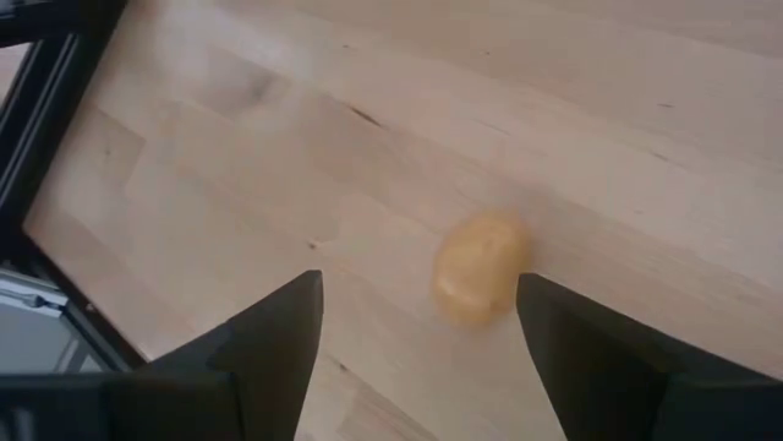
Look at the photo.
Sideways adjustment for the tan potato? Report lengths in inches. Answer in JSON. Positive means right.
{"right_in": 1.2}

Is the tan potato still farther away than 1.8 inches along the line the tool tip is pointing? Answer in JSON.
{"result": true}

